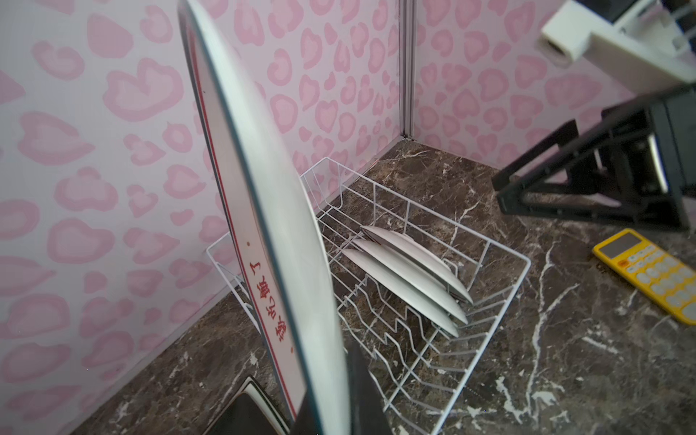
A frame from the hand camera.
- From the camera's point of view, is the surface at [79, 267] more than 9.2 inches away?
A. Yes B. No
- A. Yes
- How far is it from the surface at [511, 260] over to the surface at [432, 131]?
A. 18 inches B. 10 inches C. 5 inches D. 34 inches
- A. 18 inches
- How far is the surface at [440, 208] to the surface at [79, 267]?
A. 58 inches B. 126 inches C. 27 inches D. 12 inches
- C. 27 inches
- Find the depth of the surface at [266, 382].
A. 11 inches B. 20 inches C. 6 inches D. 3 inches
- D. 3 inches
- Which is nearer to us in this shot, the surface at [432, 131] or the surface at [171, 92]?
A. the surface at [171, 92] B. the surface at [432, 131]
- A. the surface at [171, 92]
- How far does the surface at [440, 208] lie from the point of view of this shot?
A. 23 inches B. 14 inches C. 37 inches D. 59 inches
- A. 23 inches
